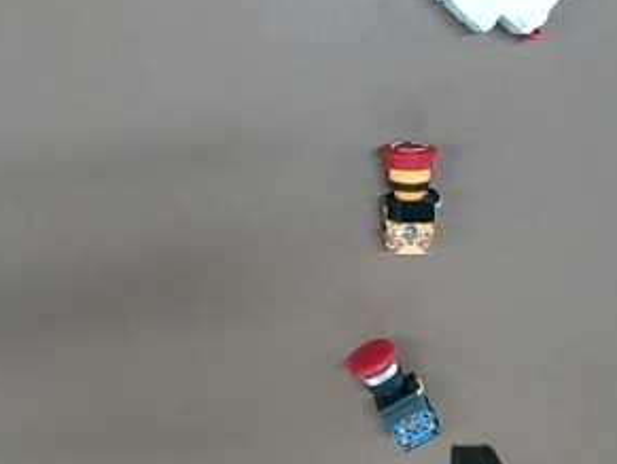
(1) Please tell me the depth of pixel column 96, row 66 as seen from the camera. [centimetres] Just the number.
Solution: 58.3
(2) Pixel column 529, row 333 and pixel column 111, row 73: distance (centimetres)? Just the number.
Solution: 36.8
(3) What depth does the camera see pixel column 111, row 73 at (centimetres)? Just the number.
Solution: 58.4
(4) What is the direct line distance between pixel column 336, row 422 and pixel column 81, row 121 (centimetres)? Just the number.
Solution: 30.1
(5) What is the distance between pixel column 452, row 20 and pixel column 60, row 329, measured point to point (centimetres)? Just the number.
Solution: 37.4
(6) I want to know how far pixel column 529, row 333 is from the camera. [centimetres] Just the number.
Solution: 63.8
